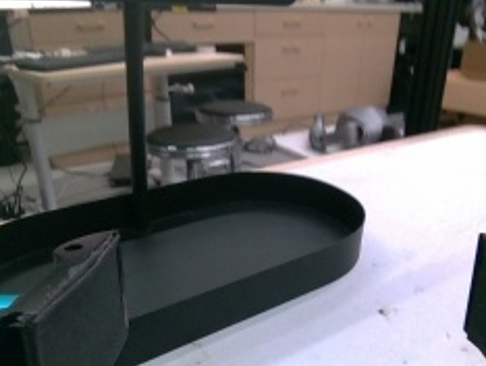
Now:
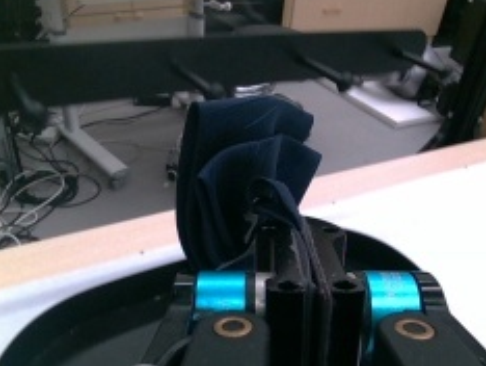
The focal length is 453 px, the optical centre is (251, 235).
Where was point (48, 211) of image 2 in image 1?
hidden
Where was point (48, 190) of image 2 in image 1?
hidden
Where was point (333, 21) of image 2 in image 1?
[292, 100]
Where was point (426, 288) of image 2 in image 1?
on the gripper
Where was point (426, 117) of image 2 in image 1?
hidden
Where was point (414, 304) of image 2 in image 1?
on the gripper
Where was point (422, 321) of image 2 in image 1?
on the gripper
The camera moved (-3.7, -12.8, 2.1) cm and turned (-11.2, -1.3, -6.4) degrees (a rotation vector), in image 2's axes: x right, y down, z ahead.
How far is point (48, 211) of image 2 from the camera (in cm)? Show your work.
In image 1: hidden, so can't triangulate
Depth: about 146.2 cm
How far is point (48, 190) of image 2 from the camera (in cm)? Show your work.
In image 1: hidden, so can't triangulate
Depth: about 153.6 cm
